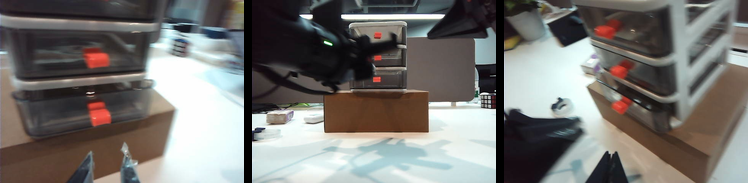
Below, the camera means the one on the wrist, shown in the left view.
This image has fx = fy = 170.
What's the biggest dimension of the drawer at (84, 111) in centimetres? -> 13.7
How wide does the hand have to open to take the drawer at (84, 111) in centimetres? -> 4.6
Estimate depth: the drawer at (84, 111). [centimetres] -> 18.3
